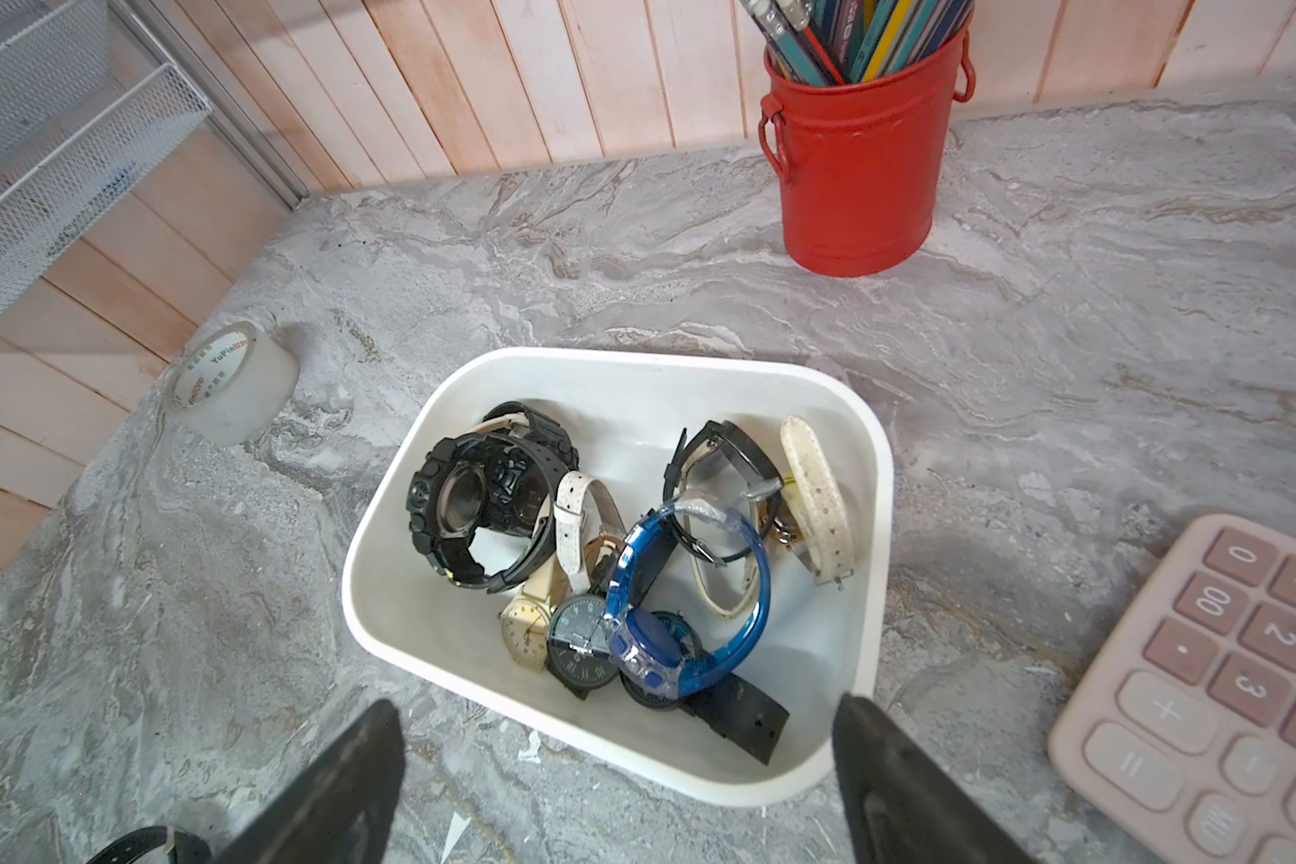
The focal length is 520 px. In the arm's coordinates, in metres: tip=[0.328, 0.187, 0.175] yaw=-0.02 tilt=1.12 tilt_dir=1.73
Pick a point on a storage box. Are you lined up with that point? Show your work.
Storage box: pixel (626, 400)
Spot straight below the gripper: (727, 778)
Offset right in the picture ≈ -0.043 m
Offset up in the picture ≈ 0.174 m
Picture right, in the arm's axes = (cos(yaw), sin(yaw)) = (cos(-0.02), sin(-0.02)) = (1.000, -0.020)
Picture up, in the arm's axes = (-sin(yaw), cos(yaw)) = (0.020, 1.000)
Move = offset right × picture right + offset up × picture up = -0.043 × (1.000, -0.020) + 0.174 × (0.020, 1.000) = (-0.040, 0.175) m
Target = tip + move = (0.328, 0.187) + (-0.040, 0.175) = (0.288, 0.362) m
Length of the move = √((-0.040)² + 0.175²) = 0.180 m
Lined up (within 0.02 m)? 0.180 ≥ 0.02, so no
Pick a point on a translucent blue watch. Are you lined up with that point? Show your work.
Translucent blue watch: pixel (667, 673)
Spot straight below the gripper: (727, 778)
Offset right in the picture ≈ -0.027 m
Offset up in the picture ≈ 0.037 m
Picture right, in the arm's axes = (cos(yaw), sin(yaw)) = (cos(-0.02), sin(-0.02)) = (1.000, -0.020)
Picture up, in the arm's axes = (-sin(yaw), cos(yaw)) = (0.020, 1.000)
Move = offset right × picture right + offset up × picture up = -0.027 × (1.000, -0.020) + 0.037 × (0.020, 1.000) = (-0.026, 0.038) m
Target = tip + move = (0.328, 0.187) + (-0.026, 0.038) = (0.302, 0.225) m
Length of the move = √((-0.026)² + 0.038²) = 0.046 m
Lined up (within 0.02 m)? 0.046 ≥ 0.02, so no
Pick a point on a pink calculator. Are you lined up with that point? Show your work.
Pink calculator: pixel (1229, 728)
Spot straight below the gripper: (727, 778)
Offset right in the picture ≈ 0.160 m
Offset up in the picture ≈ 0.015 m
Picture right, in the arm's axes = (cos(yaw), sin(yaw)) = (cos(-0.02), sin(-0.02)) = (1.000, -0.020)
Picture up, in the arm's axes = (-sin(yaw), cos(yaw)) = (0.020, 1.000)
Move = offset right × picture right + offset up × picture up = 0.160 × (1.000, -0.020) + 0.015 × (0.020, 1.000) = (0.160, 0.012) m
Target = tip + move = (0.328, 0.187) + (0.160, 0.012) = (0.488, 0.199) m
Length of the move = √(0.160² + 0.012²) = 0.160 m
Lined up (within 0.02 m)? 0.160 ≥ 0.02, so no
